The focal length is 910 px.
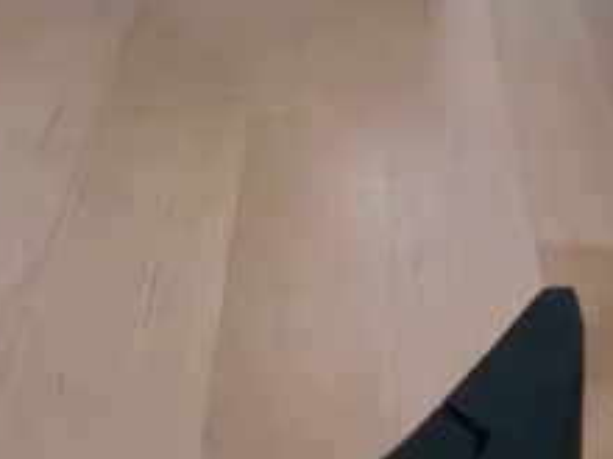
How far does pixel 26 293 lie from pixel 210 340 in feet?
0.157

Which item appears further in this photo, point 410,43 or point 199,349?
point 410,43

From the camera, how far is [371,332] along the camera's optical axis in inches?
9.96

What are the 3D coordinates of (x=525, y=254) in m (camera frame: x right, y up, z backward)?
(0.069, -0.008, -0.281)

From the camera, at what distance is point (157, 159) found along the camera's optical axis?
0.299 metres

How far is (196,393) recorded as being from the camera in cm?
23.6

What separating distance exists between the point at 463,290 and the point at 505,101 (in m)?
0.105

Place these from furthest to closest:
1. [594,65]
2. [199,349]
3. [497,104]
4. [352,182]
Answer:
[594,65], [497,104], [352,182], [199,349]

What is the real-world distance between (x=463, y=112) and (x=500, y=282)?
8.8 centimetres

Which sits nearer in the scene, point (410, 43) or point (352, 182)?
point (352, 182)

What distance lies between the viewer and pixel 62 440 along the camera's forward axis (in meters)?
0.225

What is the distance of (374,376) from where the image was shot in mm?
243

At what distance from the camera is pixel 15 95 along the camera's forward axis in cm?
31.6

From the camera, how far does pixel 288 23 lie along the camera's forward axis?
0.369 meters

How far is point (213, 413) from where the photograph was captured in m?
0.232

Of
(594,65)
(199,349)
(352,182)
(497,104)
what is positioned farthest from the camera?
(594,65)

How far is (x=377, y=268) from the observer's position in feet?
0.890

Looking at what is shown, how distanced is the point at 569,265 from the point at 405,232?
5.3 centimetres

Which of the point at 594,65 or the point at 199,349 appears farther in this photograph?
the point at 594,65

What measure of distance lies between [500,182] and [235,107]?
0.094 m

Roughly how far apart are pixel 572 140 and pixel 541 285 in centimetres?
8.1

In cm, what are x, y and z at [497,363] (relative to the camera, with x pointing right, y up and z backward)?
(1.8, -1.2, -8.3)

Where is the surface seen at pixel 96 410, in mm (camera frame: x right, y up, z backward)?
(-47, -42, -231)
